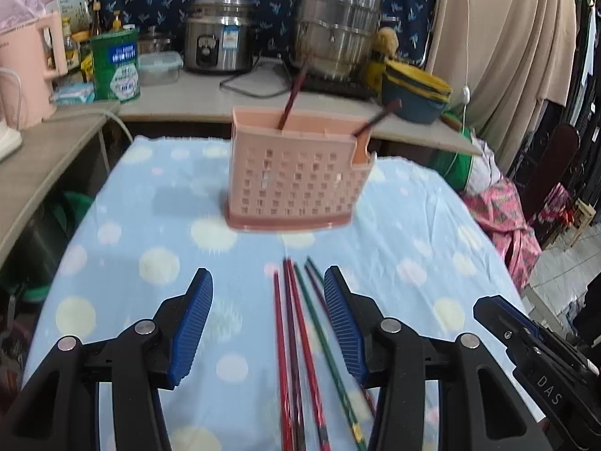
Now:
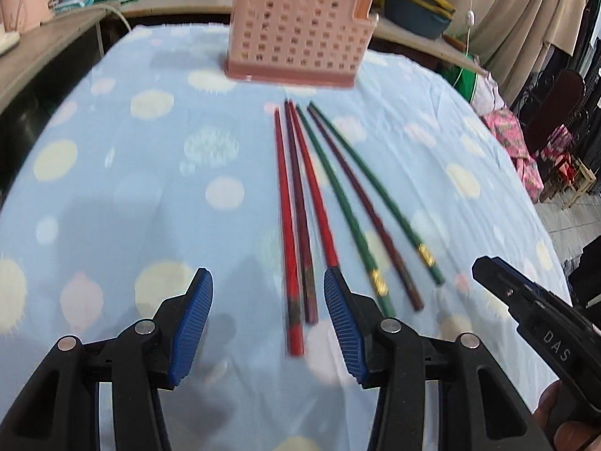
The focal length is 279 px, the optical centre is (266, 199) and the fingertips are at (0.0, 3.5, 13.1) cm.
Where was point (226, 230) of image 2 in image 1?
[234, 401]
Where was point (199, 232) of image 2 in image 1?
[213, 403]
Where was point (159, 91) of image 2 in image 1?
[164, 250]
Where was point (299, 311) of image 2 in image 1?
out of view
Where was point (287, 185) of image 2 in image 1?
[285, 357]
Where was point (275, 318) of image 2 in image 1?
out of view
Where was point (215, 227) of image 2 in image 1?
[225, 397]
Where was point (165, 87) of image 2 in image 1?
[170, 243]
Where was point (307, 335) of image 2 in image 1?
out of view
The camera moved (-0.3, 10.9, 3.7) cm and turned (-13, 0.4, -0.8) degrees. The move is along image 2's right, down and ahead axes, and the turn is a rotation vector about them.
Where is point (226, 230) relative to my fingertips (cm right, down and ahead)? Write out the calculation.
Same point in image 1: (234, 401)
Lens distortion: too large to triangulate
Estimated depth ≈ 20.2 cm
Right of the camera = (x - centre x) * depth / focal length = (226 - 266) * 20.2 / 279 = -2.9 cm
Down from the camera = (y - centre y) * depth / focal length = (230 - 199) * 20.2 / 279 = 2.2 cm
Offset = (right, down, depth) - fingertips = (-2.9, 2.2, 20.2) - (0.0, 3.5, 13.1) = (-2.9, -1.3, 7.1) cm
Between the fingers? no
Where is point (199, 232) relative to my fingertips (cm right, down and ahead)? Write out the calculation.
Same point in image 1: (213, 403)
Lens distortion: too large to triangulate
Estimated depth ≈ 19.7 cm
Right of the camera ≈ -4.9 cm
Down from the camera ≈ 2.4 cm
Offset = (right, down, depth) - fingertips = (-4.9, 2.4, 19.7) - (0.0, 3.5, 13.1) = (-4.9, -1.1, 6.6) cm
Between the fingers? no
